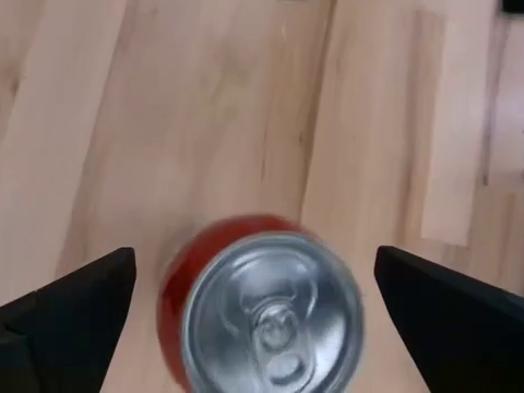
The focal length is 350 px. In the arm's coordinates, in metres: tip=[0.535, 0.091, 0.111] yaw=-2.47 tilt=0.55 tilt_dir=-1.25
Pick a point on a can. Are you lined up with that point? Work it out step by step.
Can: pixel (259, 309)
Going straight down, the gripper lands at: (261, 258)
Gap right in the picture ≈ -0.003 m
Gap up in the picture ≈ -0.014 m
Picture right, in the arm's axes = (cos(yaw), sin(yaw)) = (cos(-2.47), sin(-2.47)) = (-0.783, -0.622)
Picture up, in the arm's axes = (-sin(yaw), cos(yaw)) = (0.622, -0.783)
Move = gap right × picture right + gap up × picture up = -0.003 × (-0.783, -0.622) + (-0.014) × (0.622, -0.783) = (-0.006, 0.013) m
New position = tip + move = (0.535, 0.091) + (-0.006, 0.013) = (0.529, 0.104) m
Length of the move = √((-0.006)² + 0.013²) = 0.014 m
Lined up (within 0.02 m)? 0.014 < 0.02, so yes
